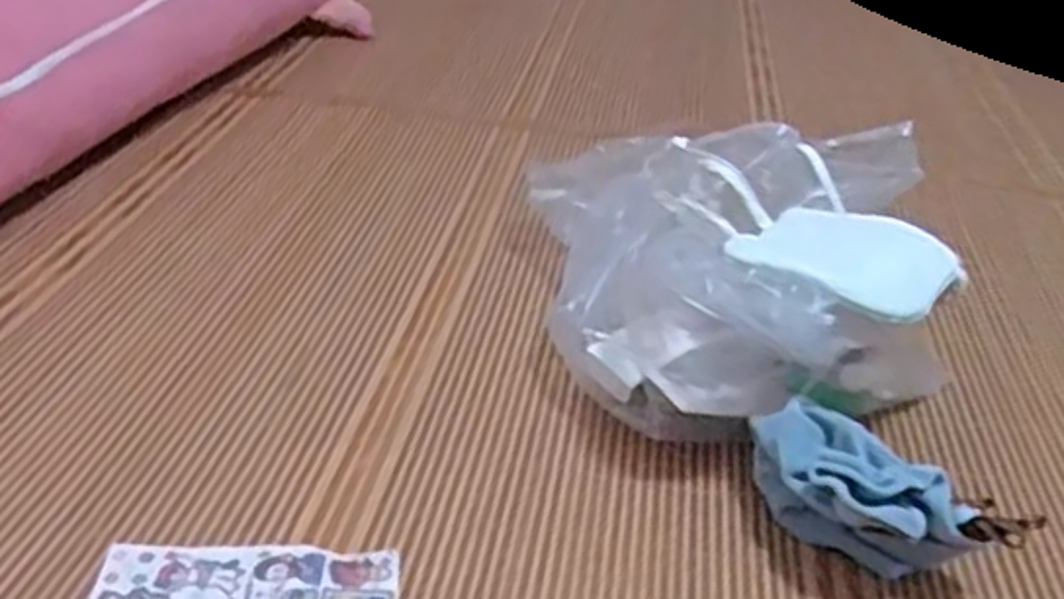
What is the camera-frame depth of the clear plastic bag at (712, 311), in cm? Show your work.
Edge pixels: (548, 329), (926, 329)
Physical size across the view ≈ 24.8 cm
Size in pixels = 926 - 548 = 378 px
Focal length ≈ 1110 px
Depth = focal length × physical size / size in pixels = 1110 × 24.8 / 378 = 72.8 cm
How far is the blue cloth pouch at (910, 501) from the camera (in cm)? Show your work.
Edge pixels: (758, 417), (1009, 545)
Physical size across the view ≈ 14.0 cm
Size in pixels = √((1009 - 758)² + (545 - 417)²) = 282 px
Depth = focal length × physical size / size in pixels = 1110 × 14.0 / 282 = 55.1 cm
